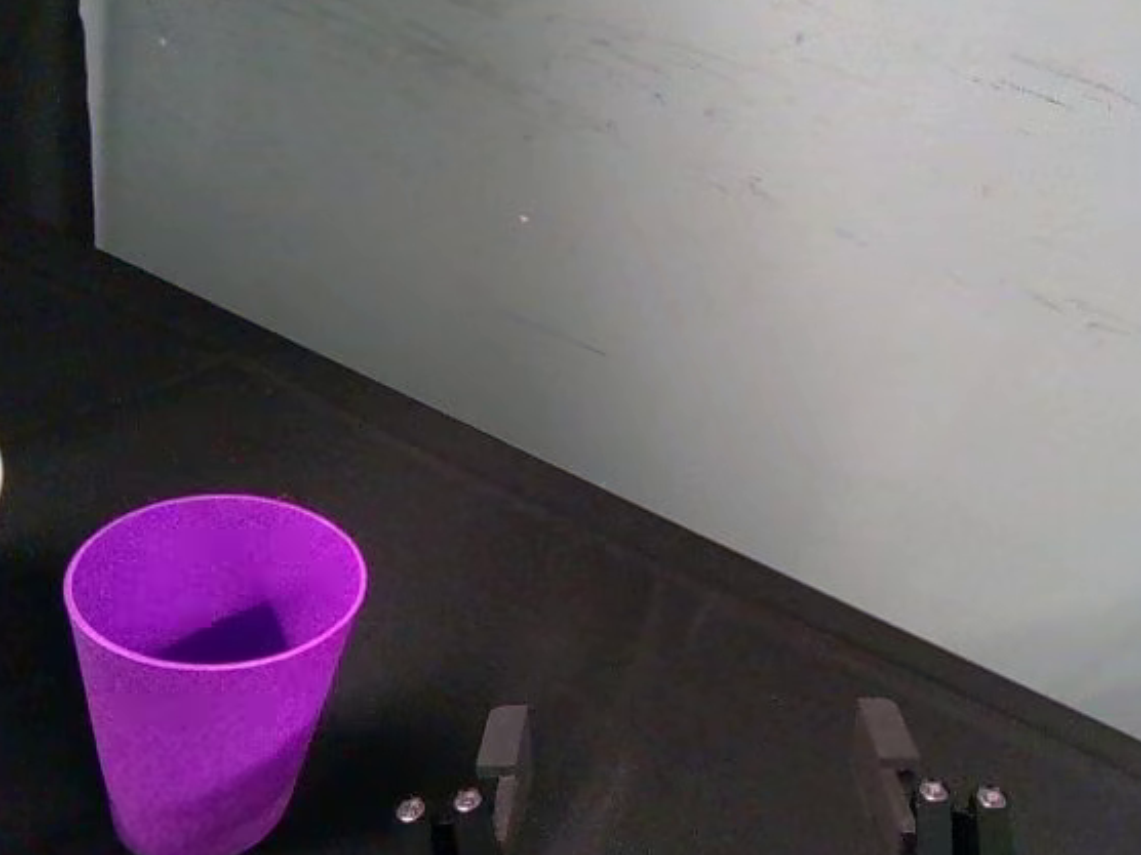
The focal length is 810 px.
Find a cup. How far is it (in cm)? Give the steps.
Position in the image: (212, 605)
Edge pixels: (196, 496), (268, 831)
Apparent size = √((268 - 196)² + (831 - 496)²) = 343 px
Real size ≈ 9.5 cm
Depth = focal length × real size / apparent size = 810 × 9.5 / 343 = 22.4 cm
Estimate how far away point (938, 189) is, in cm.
59.6
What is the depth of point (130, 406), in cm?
37.3
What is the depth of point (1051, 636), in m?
0.69
